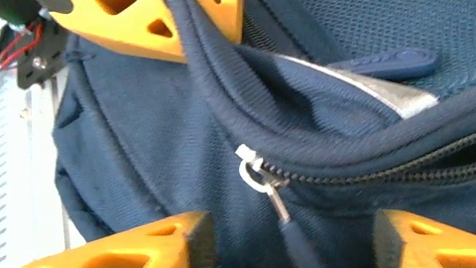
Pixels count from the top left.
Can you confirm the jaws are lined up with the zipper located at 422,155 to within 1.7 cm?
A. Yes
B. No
B
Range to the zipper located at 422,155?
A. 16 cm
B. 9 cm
B
